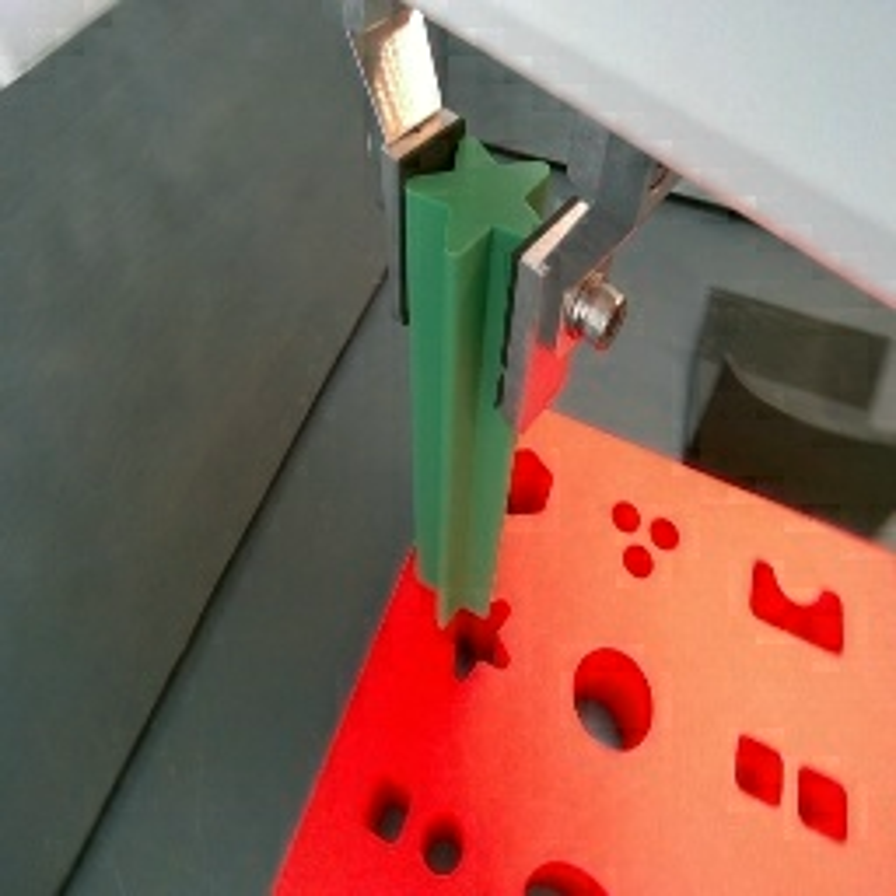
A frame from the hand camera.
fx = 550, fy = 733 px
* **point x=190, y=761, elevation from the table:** 0.000 metres
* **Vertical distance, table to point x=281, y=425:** 0.017 metres
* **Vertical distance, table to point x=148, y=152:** 0.121 metres
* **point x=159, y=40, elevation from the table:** 0.146 metres
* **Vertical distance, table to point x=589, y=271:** 0.221 metres
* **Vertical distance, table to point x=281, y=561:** 0.000 metres
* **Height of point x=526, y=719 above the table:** 0.049 metres
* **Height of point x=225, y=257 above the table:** 0.076 metres
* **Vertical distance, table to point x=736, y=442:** 0.029 metres
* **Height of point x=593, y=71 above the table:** 0.256 metres
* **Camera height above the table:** 0.290 metres
